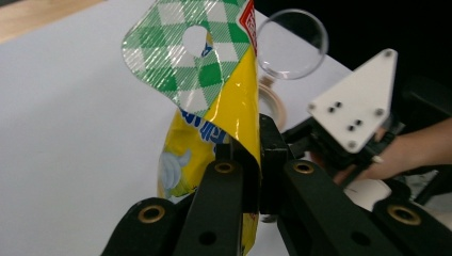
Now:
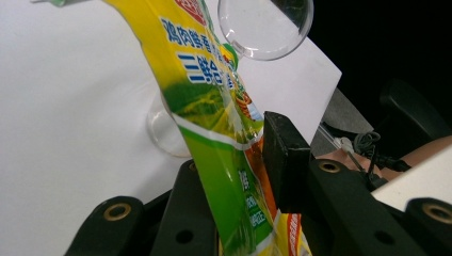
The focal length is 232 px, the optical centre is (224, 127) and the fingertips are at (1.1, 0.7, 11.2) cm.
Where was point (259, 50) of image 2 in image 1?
[289, 72]
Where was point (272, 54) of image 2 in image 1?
[299, 73]
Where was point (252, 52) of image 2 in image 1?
[284, 75]
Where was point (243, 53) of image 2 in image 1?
[277, 76]
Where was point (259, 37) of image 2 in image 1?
[287, 62]
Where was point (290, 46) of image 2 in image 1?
[313, 64]
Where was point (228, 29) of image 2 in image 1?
[263, 61]
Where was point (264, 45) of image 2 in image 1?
[292, 67]
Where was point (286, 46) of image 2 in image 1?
[310, 65]
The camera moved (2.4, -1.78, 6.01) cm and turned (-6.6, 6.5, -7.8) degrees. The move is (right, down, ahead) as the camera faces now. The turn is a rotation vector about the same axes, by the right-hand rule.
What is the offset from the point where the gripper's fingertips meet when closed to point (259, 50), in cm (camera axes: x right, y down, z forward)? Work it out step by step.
In image 1: (289, 72)
Lens distortion: small
Corrected for the turn = (289, 72) rotated by (6.6, -6.5, 7.8) degrees = (272, 53)
Disparity in x = 272 - 259 = 13 px
Pixels from centre = 272 - 224 = 48 px
Depth = (focal length * move right - pixels from centre * move ahead) / disparity = (232 * 2.4 - 48 * 6.01) / 13 = (556.8 - 288.48) / 13 = 268.32 / 13 = 20.6 cm
Right of the camera = (x - centre x) * depth / focal length = (259 - 224) * 20.6 / 232 = 3.1 cm
Down from the camera = (y - centre y) * depth / focal length = (50 - 127) * 20.6 / 232 = -6.8 cm
Offset = (right, down, depth) - fingertips = (3.1, -6.8, 20.6) - (1.1, 0.7, 11.2) = (2.0, -7.5, 9.4) cm
Between the fingers? no
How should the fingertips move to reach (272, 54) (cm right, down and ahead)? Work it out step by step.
In image 1: (299, 73)
Lens distortion: small
Corrected for the turn = (299, 73) rotated by (6.6, -6.5, 7.8) degrees = (281, 55)
Disparity in x = 281 - 272 = 9 px, too small to triangulate
Depth by eye ≈ 21.0 cm
Right of the camera = (x - centre x) * depth / focal length = (272 - 224) * 21.0 / 232 = 4.3 cm
Down from the camera = (y - centre y) * depth / focal length = (54 - 127) * 21.0 / 232 = -6.6 cm
Offset = (right, down, depth) - fingertips = (4.3, -6.6, 21.0) - (1.1, 0.7, 11.2) = (3.2, -7.3, 9.8) cm
Between the fingers? no
